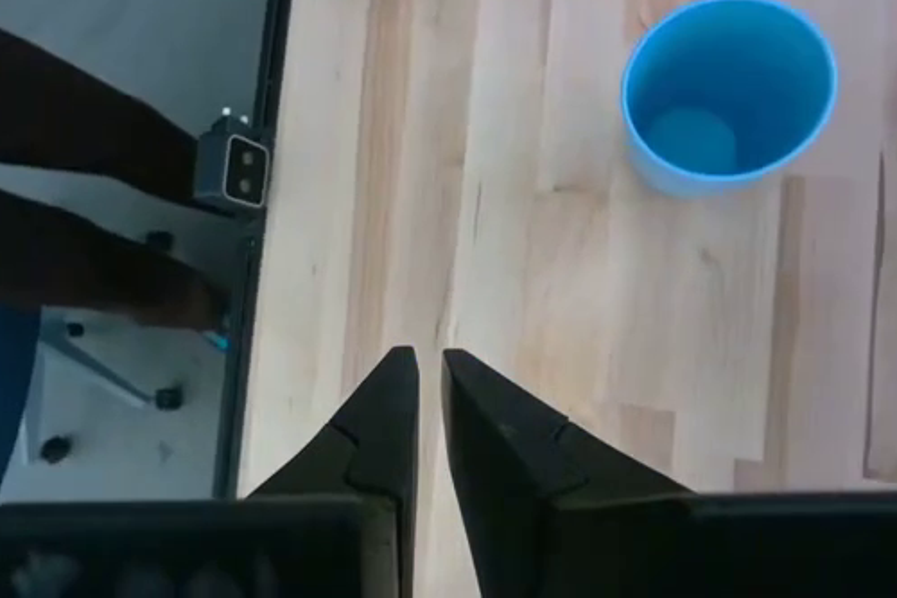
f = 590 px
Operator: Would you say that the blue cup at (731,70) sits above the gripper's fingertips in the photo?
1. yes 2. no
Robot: 1
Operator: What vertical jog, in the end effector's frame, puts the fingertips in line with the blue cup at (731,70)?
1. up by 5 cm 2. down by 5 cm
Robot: 1
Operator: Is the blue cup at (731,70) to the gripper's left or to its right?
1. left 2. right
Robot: 2
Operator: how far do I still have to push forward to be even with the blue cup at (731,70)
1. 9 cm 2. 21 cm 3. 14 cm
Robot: 2
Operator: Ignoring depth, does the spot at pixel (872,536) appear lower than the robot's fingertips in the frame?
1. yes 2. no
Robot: 1
